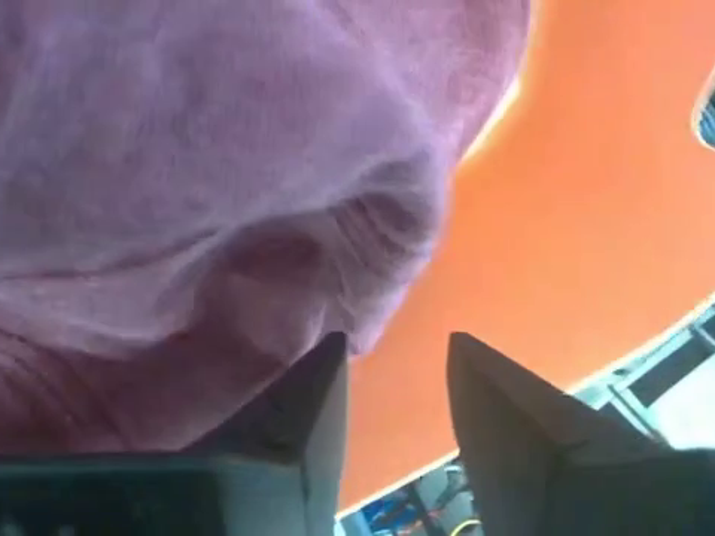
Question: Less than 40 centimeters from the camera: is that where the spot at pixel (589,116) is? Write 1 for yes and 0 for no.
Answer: 1

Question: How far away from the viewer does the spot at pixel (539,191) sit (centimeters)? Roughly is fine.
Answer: About 21 centimeters.

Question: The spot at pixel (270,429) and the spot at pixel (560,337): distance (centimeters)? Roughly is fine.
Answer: About 15 centimeters.

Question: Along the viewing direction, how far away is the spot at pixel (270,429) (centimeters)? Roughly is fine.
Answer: About 6 centimeters.

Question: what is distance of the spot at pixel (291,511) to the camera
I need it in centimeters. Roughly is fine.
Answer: About 5 centimeters.

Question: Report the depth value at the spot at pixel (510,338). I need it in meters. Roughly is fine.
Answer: About 0.19 meters.

